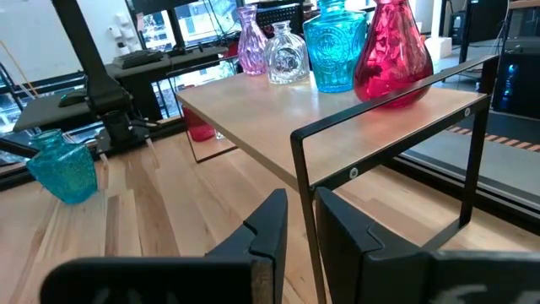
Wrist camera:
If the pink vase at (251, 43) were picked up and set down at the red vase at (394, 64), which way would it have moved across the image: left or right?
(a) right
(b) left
a
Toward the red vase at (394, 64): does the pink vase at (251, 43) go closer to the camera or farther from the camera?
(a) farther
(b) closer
b
